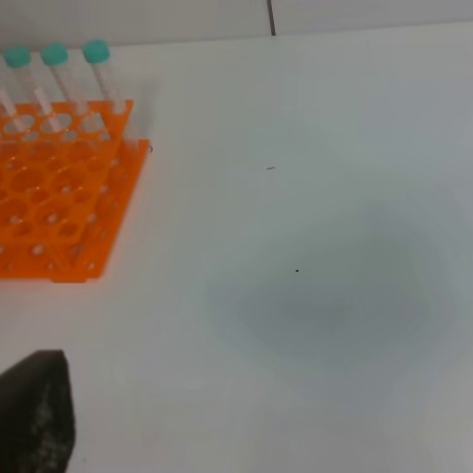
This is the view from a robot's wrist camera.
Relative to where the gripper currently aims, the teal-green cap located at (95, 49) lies 15 centimeters left and 3 centimeters up.
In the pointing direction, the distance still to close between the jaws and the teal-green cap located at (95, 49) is 42 centimeters.
